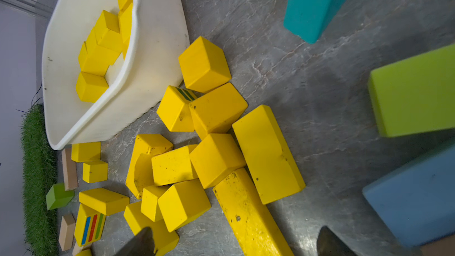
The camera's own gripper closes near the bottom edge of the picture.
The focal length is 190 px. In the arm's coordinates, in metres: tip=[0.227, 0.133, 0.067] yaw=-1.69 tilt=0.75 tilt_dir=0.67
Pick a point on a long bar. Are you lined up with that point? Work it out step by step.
Long bar: at (260, 241)
Where the gripper would land if it went straight down: (276, 206)
Gap right in the picture ≈ -0.006 m
Gap up in the picture ≈ -0.020 m
Picture right, in the arm's axes = (cos(yaw), sin(yaw)) = (cos(-1.69), sin(-1.69)) = (-0.119, -0.993)
Picture up, in the arm's axes = (-sin(yaw), cos(yaw)) = (0.993, -0.119)
Move = gap right × picture right + gap up × picture up = -0.006 × (-0.119, -0.993) + (-0.020) × (0.993, -0.119) = (-0.019, 0.008) m
New position = tip + move = (0.227, 0.133) + (-0.019, 0.008) = (0.208, 0.141) m
Length of the move = √((-0.019)² + 0.008²) = 0.021 m
Lined up (within 0.02 m)? 0.021 ≥ 0.02, so no
